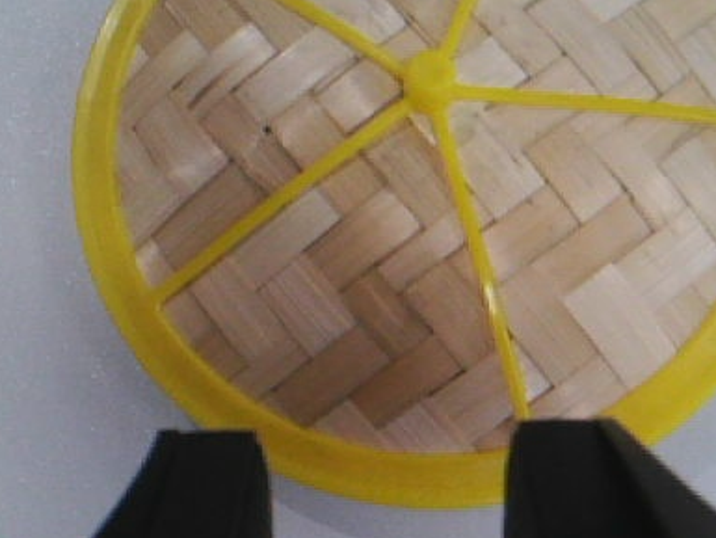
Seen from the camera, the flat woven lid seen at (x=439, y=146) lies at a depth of 25 centimeters.
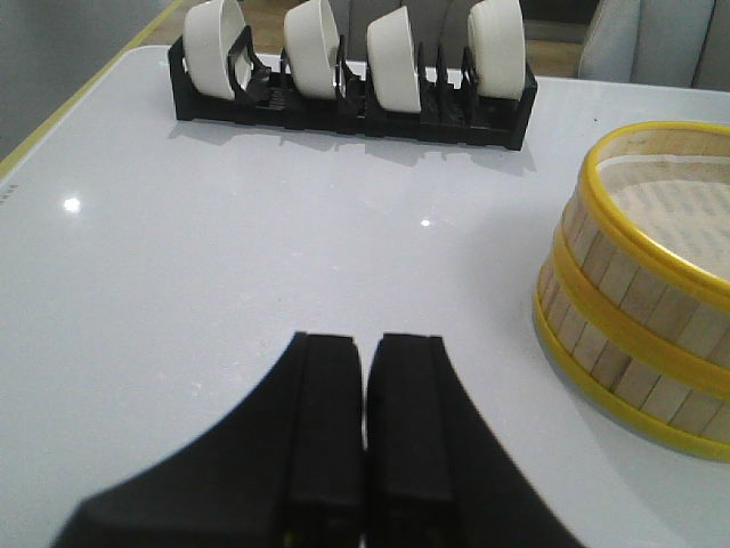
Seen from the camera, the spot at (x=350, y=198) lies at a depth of 55 centimeters.
